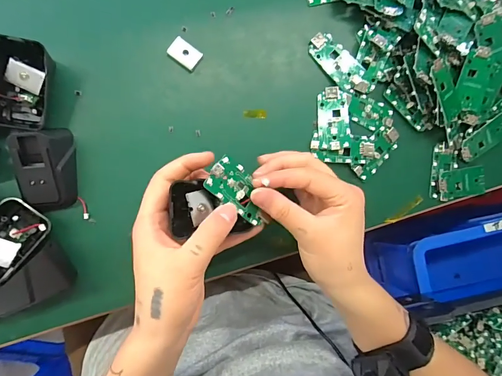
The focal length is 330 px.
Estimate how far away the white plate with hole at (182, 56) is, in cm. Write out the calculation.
Edge pixels: (171, 43), (198, 63)
True size ~ 3.2 cm
Apparent size = sqrt((198 - 171)**2 + (63 - 43)**2) = 34 px
Depth = focal length * true size / apparent size = 330 * 3.2 / 34 = 31.1 cm
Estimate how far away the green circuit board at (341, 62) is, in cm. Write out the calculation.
Edge pixels: (313, 37), (368, 92)
True size ~ 8.1 cm
Apparent size = sqrt((368 - 313)**2 + (92 - 37)**2) = 78 px
Depth = focal length * true size / apparent size = 330 * 8.1 / 78 = 34.3 cm
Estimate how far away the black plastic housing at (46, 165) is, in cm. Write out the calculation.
Edge pixels: (44, 129), (44, 212)
True size ~ 6.9 cm
Apparent size = 212 - 129 = 83 px
Depth = focal length * true size / apparent size = 330 * 6.9 / 83 = 27.4 cm
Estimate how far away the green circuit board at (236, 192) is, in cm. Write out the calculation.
Edge pixels: (209, 172), (263, 221)
True size ~ 5.7 cm
Apparent size = sqrt((263 - 209)**2 + (221 - 172)**2) = 73 px
Depth = focal length * true size / apparent size = 330 * 5.7 / 73 = 25.8 cm
